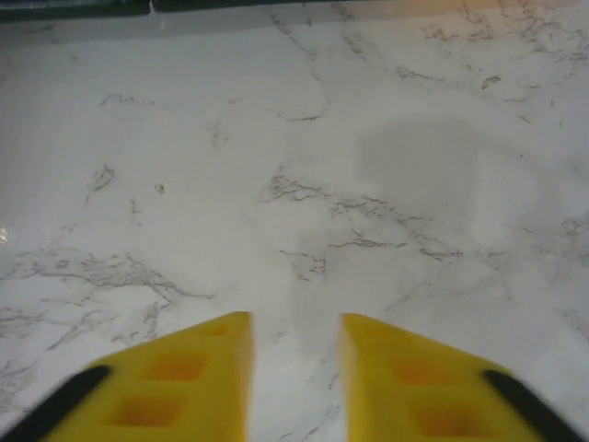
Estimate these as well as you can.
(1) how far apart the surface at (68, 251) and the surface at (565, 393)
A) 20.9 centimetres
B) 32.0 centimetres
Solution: B
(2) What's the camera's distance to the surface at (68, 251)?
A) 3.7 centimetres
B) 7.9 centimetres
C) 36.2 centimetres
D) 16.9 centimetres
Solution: D
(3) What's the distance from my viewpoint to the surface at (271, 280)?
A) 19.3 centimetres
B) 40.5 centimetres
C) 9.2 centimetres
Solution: A
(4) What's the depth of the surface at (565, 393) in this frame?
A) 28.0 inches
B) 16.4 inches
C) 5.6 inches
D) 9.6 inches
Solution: D
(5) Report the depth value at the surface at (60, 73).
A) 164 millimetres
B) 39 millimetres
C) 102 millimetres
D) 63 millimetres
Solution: A
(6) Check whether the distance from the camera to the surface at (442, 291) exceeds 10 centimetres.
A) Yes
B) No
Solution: A
